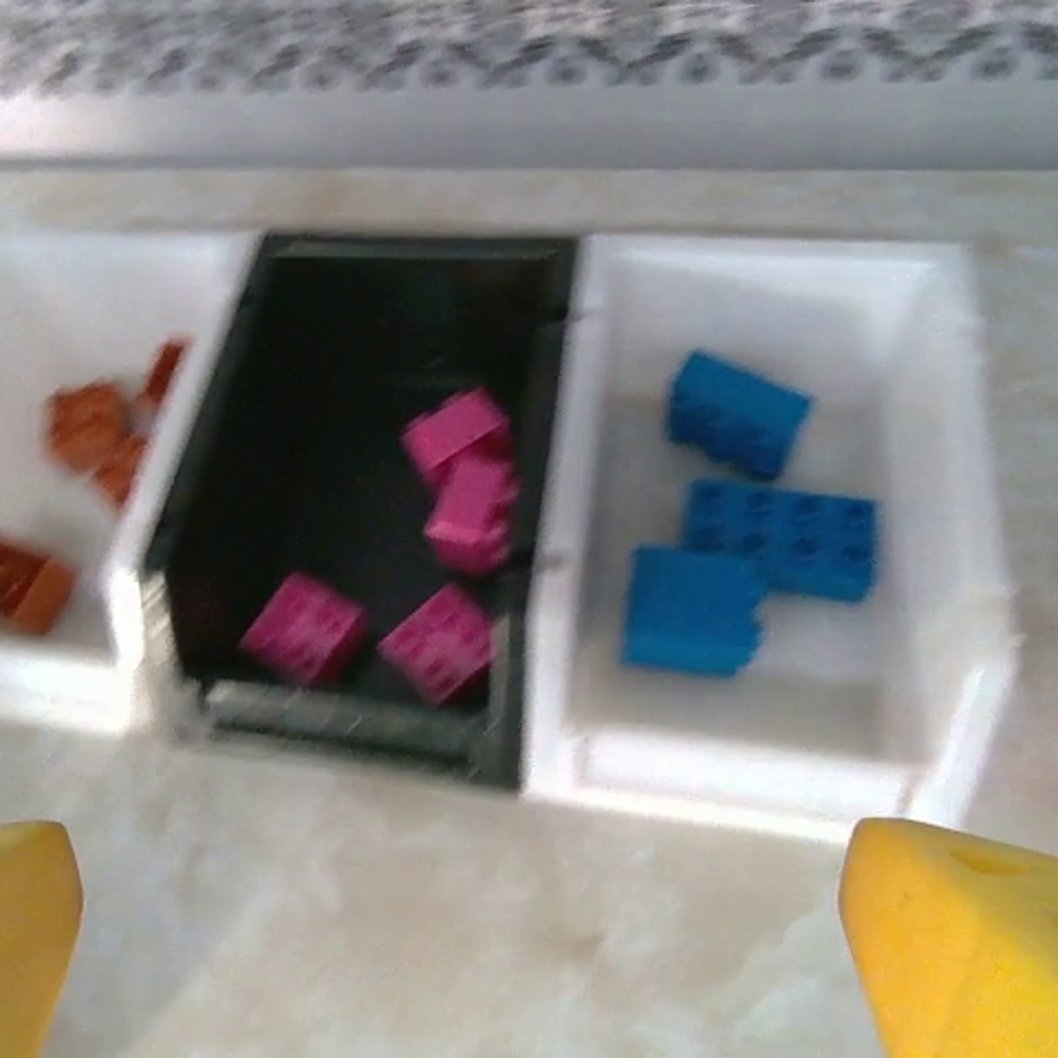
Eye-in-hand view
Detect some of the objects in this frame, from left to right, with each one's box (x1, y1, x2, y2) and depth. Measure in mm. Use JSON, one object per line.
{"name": "orange toy brick", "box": [46, 381, 130, 474], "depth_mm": 366}
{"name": "orange toy brick", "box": [93, 434, 148, 509], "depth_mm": 358}
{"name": "orange toy brick", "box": [134, 337, 190, 419], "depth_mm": 365}
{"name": "black plastic bin", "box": [145, 236, 577, 787], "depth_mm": 342}
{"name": "pink toy brick", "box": [240, 573, 366, 685], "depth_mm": 307}
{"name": "pink toy brick", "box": [379, 586, 492, 705], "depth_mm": 296}
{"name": "pink toy brick", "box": [403, 388, 514, 489], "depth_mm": 323}
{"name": "pink toy brick", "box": [425, 454, 518, 575], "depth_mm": 303}
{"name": "white plastic bin", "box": [525, 236, 1016, 840], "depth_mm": 279}
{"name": "blue toy brick", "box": [622, 544, 767, 677], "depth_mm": 277}
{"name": "blue toy brick", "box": [666, 350, 813, 481], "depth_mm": 307}
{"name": "blue toy brick", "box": [681, 478, 877, 602], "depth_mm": 293}

